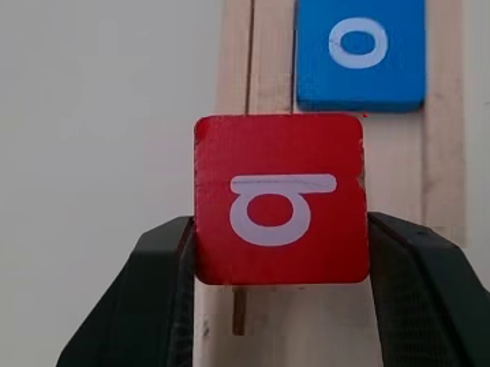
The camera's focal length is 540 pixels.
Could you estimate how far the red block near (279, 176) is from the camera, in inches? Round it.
4 inches.
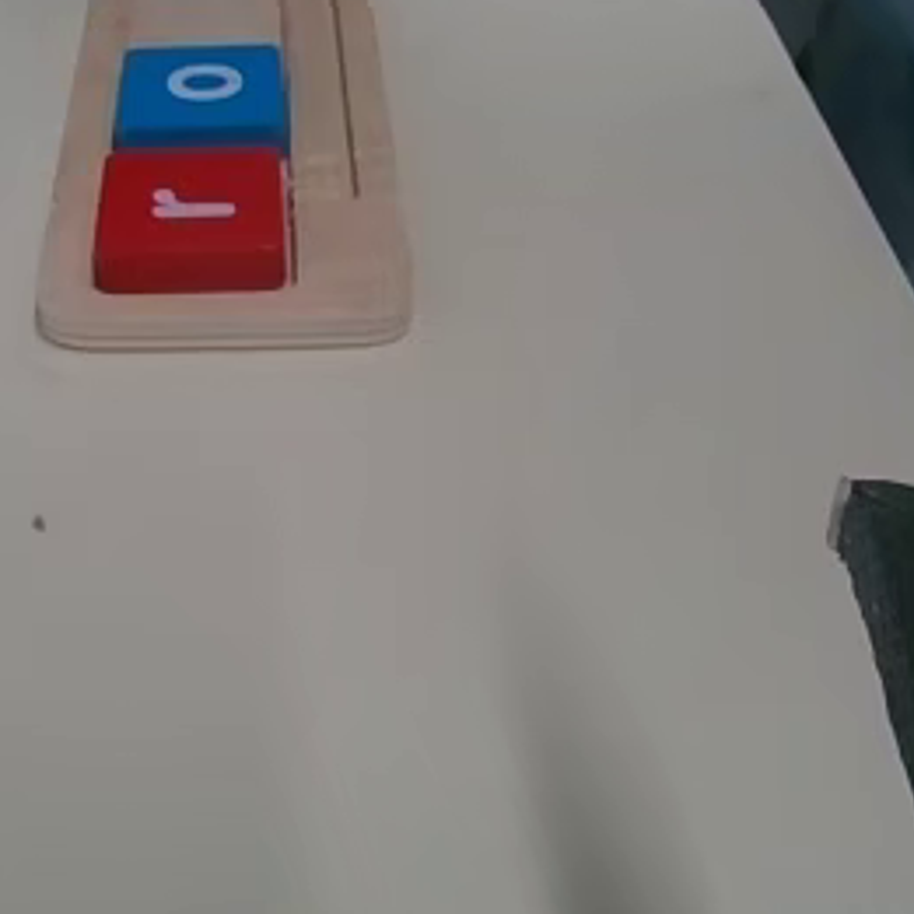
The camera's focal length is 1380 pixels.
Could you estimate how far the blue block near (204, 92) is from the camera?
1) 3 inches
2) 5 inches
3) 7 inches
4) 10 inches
4
